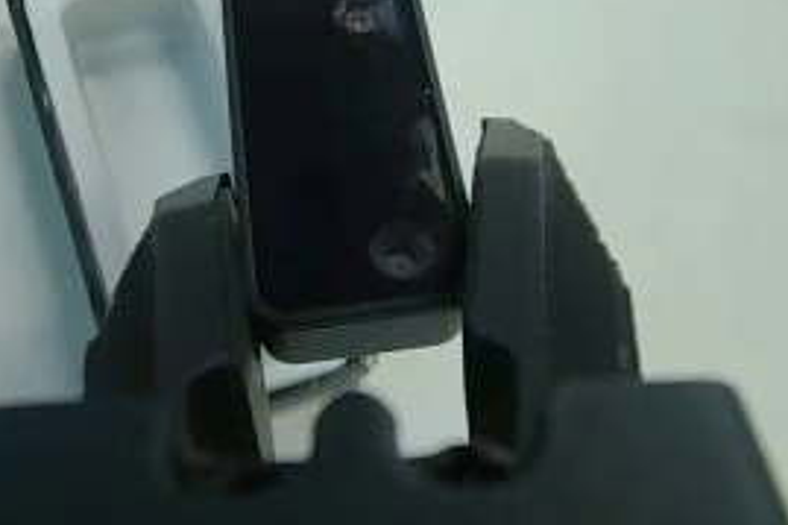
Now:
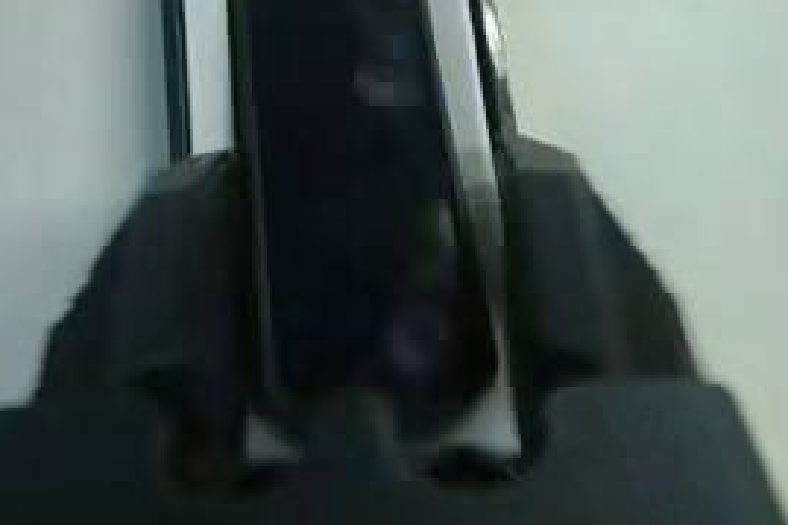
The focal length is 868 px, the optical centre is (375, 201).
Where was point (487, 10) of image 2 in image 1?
hidden
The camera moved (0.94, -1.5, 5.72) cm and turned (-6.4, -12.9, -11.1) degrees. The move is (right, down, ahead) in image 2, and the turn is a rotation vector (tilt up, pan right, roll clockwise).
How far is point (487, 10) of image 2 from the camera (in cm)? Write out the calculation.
Match in image 1: hidden, so can't triangulate
Depth ≈ 12.6 cm
